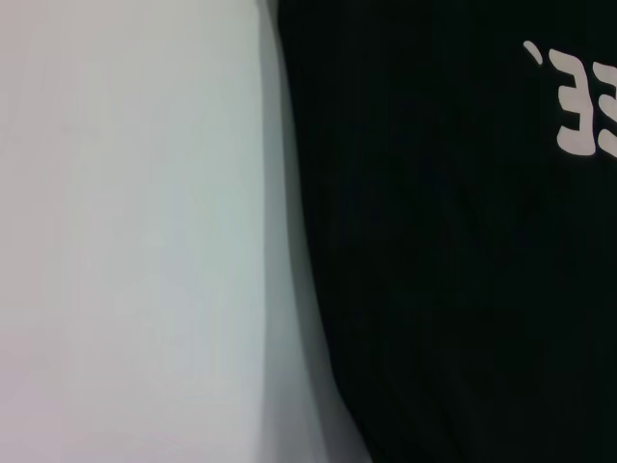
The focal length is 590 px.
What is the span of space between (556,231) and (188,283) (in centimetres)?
18.3

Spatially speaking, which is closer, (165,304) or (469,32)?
(165,304)

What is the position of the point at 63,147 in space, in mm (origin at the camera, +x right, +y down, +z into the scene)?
(-64, -24, 159)

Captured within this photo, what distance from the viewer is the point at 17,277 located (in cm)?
14.7

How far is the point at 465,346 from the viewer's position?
8.98 inches

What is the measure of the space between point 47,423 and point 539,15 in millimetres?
287

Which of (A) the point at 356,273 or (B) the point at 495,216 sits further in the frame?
(B) the point at 495,216

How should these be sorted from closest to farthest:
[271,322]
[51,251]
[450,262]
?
[51,251] < [271,322] < [450,262]

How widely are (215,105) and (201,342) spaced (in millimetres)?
75

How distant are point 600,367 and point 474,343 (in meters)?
0.081

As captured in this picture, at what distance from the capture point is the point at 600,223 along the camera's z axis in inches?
11.68

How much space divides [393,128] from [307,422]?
0.369 feet

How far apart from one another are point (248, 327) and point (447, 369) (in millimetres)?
82

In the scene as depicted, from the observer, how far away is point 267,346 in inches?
7.23

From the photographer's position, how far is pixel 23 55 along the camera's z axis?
0.515ft

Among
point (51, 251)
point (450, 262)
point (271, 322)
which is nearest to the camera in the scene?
point (51, 251)

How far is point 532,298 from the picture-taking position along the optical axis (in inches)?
10.11

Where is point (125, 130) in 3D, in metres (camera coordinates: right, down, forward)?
(-0.051, -0.030, 0.169)

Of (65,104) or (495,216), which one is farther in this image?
(495,216)

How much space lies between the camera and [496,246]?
25.1 centimetres

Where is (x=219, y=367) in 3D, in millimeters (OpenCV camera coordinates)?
(-24, 39, 174)

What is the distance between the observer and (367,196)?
21.0 cm

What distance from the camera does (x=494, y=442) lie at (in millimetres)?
229
